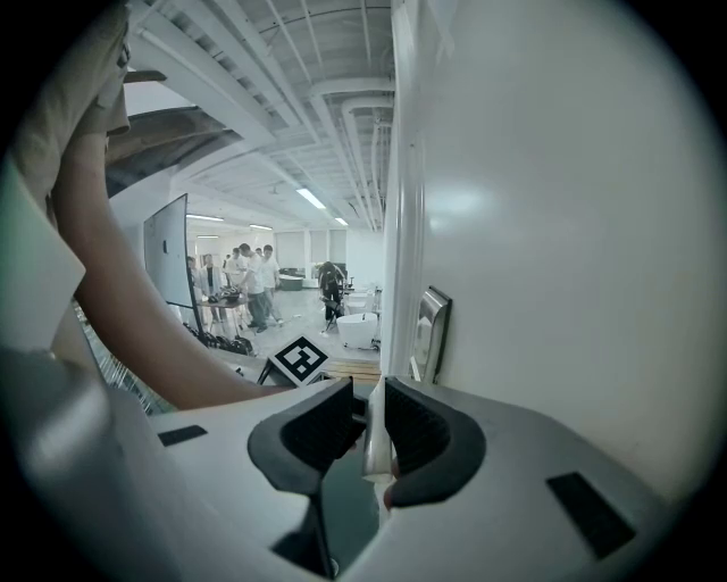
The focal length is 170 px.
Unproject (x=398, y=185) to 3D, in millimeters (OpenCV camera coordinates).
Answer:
(65, -221, 319)

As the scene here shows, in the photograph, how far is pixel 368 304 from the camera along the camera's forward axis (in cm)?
369.1

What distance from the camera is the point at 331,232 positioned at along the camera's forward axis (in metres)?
4.445

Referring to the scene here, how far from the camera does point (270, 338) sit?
9.295ft

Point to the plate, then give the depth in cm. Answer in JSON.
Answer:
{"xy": [431, 332], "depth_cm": 16.4}

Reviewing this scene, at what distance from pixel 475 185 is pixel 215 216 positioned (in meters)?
5.229

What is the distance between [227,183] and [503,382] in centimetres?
381.7

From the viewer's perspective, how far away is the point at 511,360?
0.064m

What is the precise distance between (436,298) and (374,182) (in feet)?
8.124

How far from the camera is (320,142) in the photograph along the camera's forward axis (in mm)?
1283

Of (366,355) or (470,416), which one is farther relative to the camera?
(366,355)

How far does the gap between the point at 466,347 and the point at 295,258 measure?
4752mm

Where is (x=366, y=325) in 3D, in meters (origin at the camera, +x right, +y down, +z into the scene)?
(-0.004, 0.521, 2.678)

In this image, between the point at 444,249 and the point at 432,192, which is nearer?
the point at 444,249

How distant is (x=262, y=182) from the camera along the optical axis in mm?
2420

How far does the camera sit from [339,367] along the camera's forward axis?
6.728ft

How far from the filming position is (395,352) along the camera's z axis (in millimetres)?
372

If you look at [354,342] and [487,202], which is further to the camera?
[354,342]
